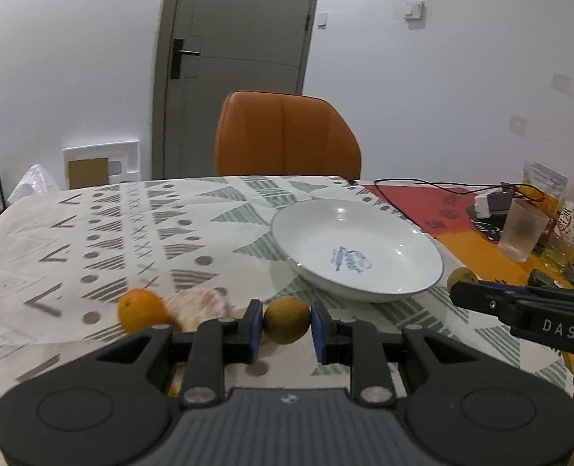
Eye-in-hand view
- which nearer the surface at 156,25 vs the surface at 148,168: The surface at 156,25
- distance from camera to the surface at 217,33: 136 cm
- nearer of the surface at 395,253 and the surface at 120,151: The surface at 395,253
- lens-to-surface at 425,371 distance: 7 cm
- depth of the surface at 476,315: 30 cm
